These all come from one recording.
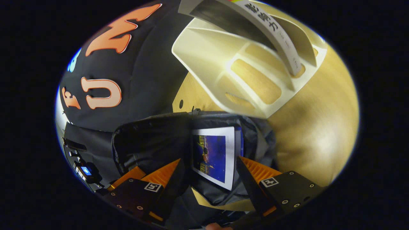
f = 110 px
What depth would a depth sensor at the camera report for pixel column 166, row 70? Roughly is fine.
19 inches
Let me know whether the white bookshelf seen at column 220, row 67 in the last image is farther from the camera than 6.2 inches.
Yes
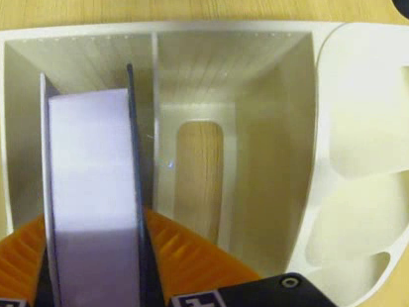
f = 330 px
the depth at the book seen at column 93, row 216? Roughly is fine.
5 inches
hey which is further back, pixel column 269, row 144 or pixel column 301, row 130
Pixel column 269, row 144
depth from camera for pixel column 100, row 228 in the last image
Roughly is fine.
5 inches
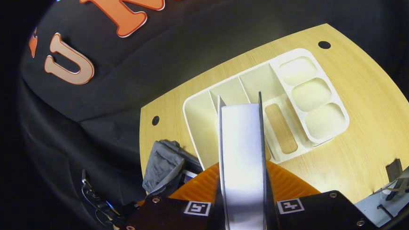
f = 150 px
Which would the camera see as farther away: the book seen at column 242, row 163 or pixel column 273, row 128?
Pixel column 273, row 128
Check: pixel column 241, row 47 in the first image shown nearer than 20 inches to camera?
Yes
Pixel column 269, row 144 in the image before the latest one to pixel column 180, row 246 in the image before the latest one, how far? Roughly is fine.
5 inches
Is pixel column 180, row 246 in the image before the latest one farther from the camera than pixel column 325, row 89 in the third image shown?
No
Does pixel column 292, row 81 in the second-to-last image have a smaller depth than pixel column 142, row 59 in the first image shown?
Yes
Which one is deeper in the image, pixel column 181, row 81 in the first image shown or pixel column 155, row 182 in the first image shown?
Pixel column 181, row 81 in the first image shown
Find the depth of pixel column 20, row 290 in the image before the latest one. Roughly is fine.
3 inches
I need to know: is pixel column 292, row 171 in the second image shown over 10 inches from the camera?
No
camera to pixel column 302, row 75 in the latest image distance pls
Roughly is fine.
11 inches
